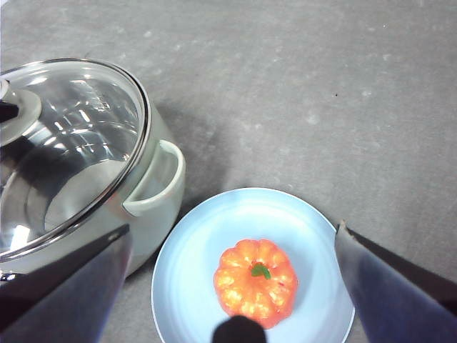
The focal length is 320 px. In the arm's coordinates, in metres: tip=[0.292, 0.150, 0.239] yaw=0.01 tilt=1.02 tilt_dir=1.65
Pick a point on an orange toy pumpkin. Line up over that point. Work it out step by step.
Orange toy pumpkin: at (255, 286)
Spot straight below the gripper: (255, 330)
Offset right in the picture ≈ 0.002 m
Offset up in the picture ≈ 0.029 m
Picture right, in the arm's axes = (cos(yaw), sin(yaw)) = (cos(0.01), sin(0.01)) = (1.000, 0.010)
Picture up, in the arm's axes = (-sin(yaw), cos(yaw)) = (-0.010, 1.000)
Move = offset right × picture right + offset up × picture up = 0.002 × (1.000, 0.010) + 0.029 × (-0.010, 1.000) = (0.002, 0.029) m
Goal = tip + move = (0.292, 0.150) + (0.002, 0.029) = (0.294, 0.179) m
Distance to move = √(0.002² + 0.029²) = 0.029 m
Lined up already (within 0.02 m)? 0.029 ≥ 0.02, so no
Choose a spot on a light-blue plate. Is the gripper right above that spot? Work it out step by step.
Light-blue plate: at (193, 258)
Spot straight below the gripper: (255, 330)
Offset right in the picture ≈ -0.067 m
Offset up in the picture ≈ 0.079 m
Picture right, in the arm's axes = (cos(yaw), sin(yaw)) = (cos(0.01), sin(0.01)) = (1.000, 0.010)
Picture up, in the arm's axes = (-sin(yaw), cos(yaw)) = (-0.010, 1.000)
Move = offset right × picture right + offset up × picture up = -0.067 × (1.000, 0.010) + 0.079 × (-0.010, 1.000) = (-0.068, 0.078) m
Goal = tip + move = (0.292, 0.150) + (-0.068, 0.078) = (0.224, 0.228) m
Distance to move = √((-0.068)² + 0.078²) = 0.103 m
Lined up (within 0.02 m)? 0.103 ≥ 0.02, so no
